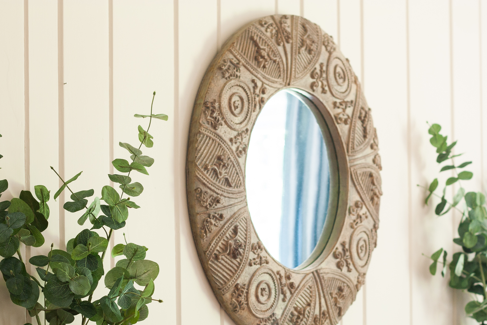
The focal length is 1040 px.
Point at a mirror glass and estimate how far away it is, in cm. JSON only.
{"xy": [289, 177], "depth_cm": 190.1}
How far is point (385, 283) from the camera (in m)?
2.095
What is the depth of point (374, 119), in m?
2.092
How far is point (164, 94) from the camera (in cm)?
174.1
